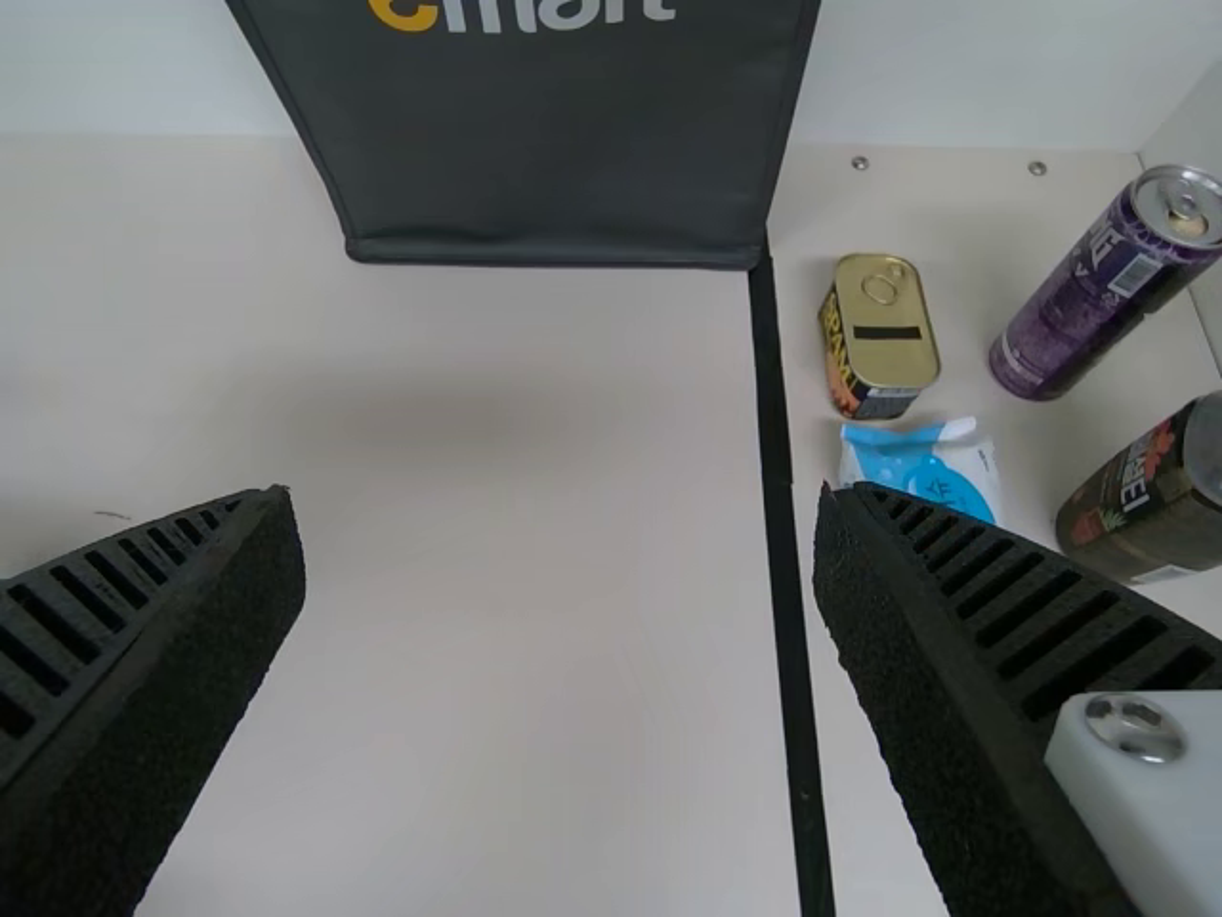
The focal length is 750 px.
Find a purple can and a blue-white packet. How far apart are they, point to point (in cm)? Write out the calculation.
Purple can: at (1156, 239), depth ≈ 37.2 cm
Blue-white packet: at (944, 463), depth ≈ 42.2 cm
Gap in the image plane ≈ 14.1 cm
Depth gap = 42.2 − 37.2 = 5.0 cm
Straight-line distance = √(gap in the image plane² + depth gap²) = √(14.1² + 5.0²) = 15.0 cm
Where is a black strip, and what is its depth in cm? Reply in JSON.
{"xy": [766, 333], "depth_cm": 52.1}
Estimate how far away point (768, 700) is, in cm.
41.8
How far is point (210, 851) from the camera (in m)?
0.382
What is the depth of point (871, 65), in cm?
53.8
